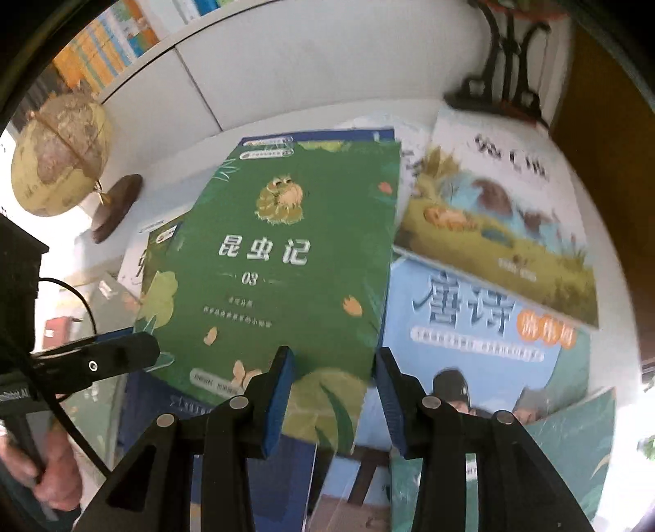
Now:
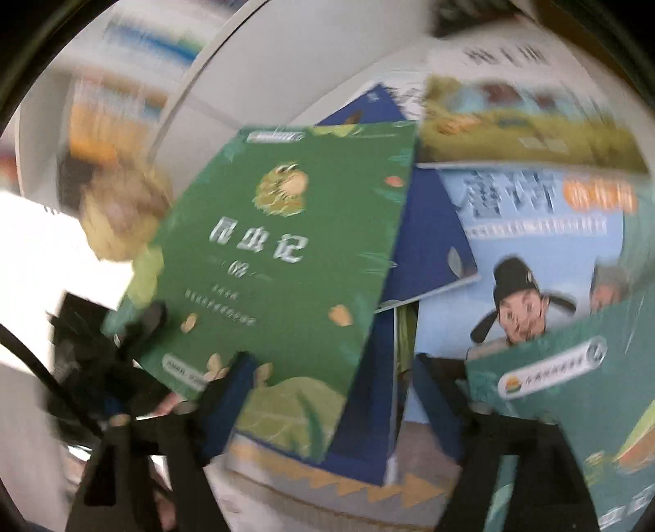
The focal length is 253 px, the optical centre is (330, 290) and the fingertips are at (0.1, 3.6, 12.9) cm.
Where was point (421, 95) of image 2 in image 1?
[415, 163]
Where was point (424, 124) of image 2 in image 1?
[411, 201]
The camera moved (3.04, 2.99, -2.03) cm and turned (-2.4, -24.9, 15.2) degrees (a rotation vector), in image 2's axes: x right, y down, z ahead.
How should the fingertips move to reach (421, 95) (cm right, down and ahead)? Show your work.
Same point in image 1: (415, 163)
Lens distortion: too large to triangulate
Depth by eye ~ 16.0 cm
Right of the camera ~ 7.8 cm
Down from the camera ~ -16.9 cm
From the fingertips = (right, down, depth) - fingertips = (7.8, -16.9, 16.0) - (0.1, 3.6, 12.9) = (7.7, -20.5, 3.1) cm
Between the fingers? no
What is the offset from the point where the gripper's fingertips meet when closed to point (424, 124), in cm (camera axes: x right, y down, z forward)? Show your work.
Same point in image 1: (411, 201)
Lens distortion: too large to triangulate
Depth by eye ~ 14.1 cm
Right of the camera ~ 6.6 cm
Down from the camera ~ -11.7 cm
From the fingertips = (right, down, depth) - fingertips = (6.6, -11.7, 14.1) - (0.1, 3.6, 12.9) = (6.5, -15.3, 1.2) cm
Between the fingers? no
